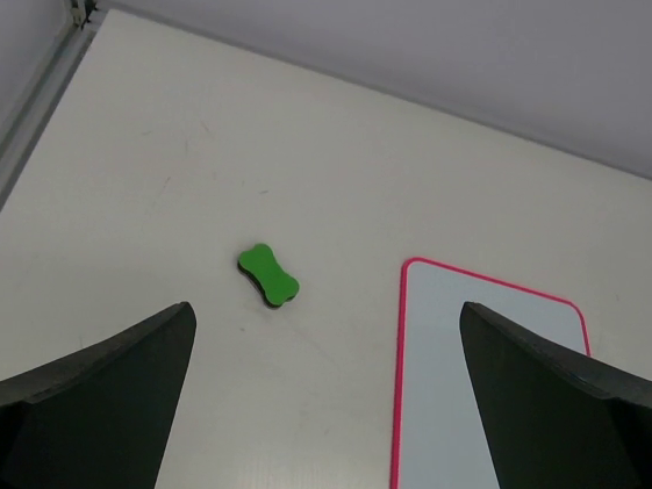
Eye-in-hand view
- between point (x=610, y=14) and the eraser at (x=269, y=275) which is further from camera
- Point (x=610, y=14).
